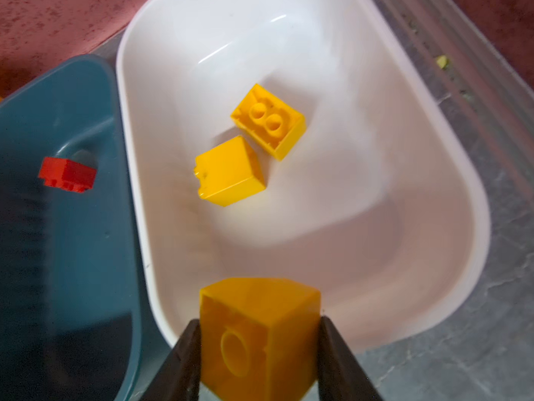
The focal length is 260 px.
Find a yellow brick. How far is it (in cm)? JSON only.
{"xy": [260, 315], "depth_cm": 7.3}
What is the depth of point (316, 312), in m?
0.09
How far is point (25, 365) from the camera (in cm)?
20.9
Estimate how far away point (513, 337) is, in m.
0.14
